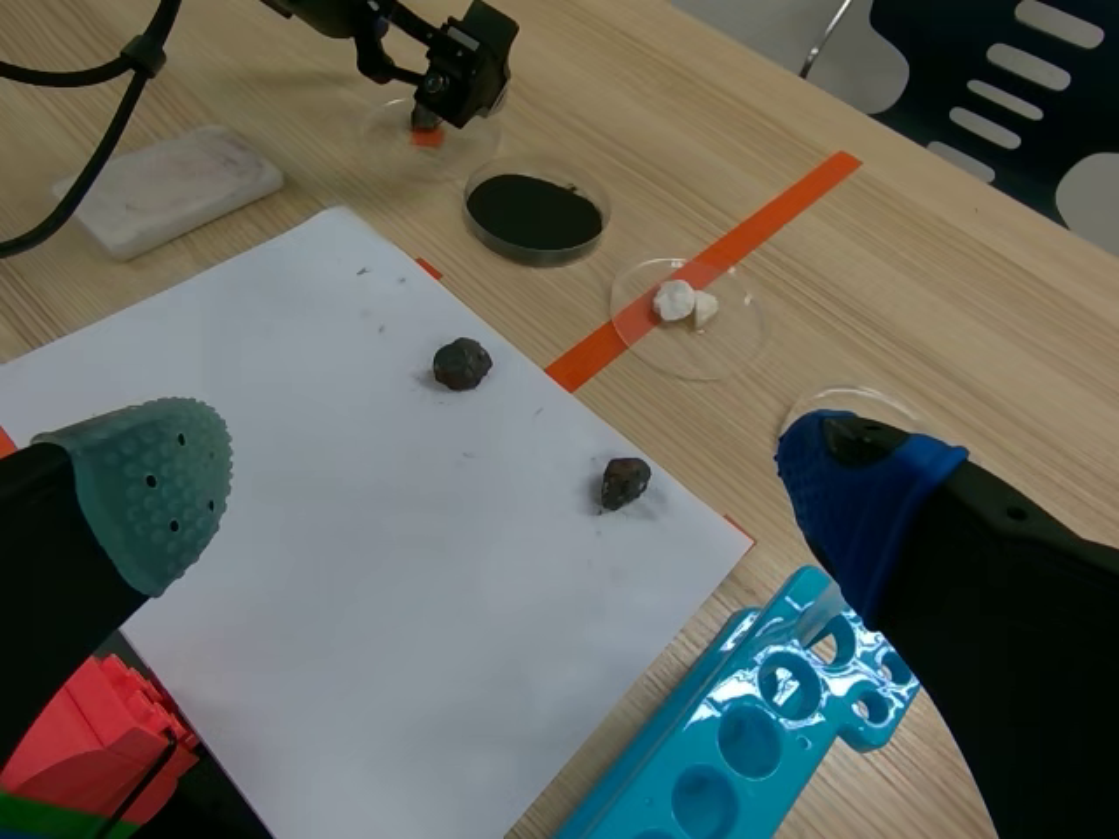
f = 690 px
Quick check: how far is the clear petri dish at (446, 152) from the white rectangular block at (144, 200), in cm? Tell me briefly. Straight line: 17.8 cm.
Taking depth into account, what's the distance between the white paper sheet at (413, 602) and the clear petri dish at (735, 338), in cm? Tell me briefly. Estimated: 22.6 cm.
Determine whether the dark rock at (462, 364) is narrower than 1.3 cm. No.
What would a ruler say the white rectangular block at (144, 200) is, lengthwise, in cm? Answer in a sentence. It comes to about 9.9 cm.
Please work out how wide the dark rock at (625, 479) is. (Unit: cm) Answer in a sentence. I'd estimate 2.0 cm.
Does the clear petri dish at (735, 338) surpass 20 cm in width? No.
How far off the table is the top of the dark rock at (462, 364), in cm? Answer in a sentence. Its top is 1.9 cm up.
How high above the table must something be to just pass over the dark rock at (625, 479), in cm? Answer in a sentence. It reaches 2.0 cm.
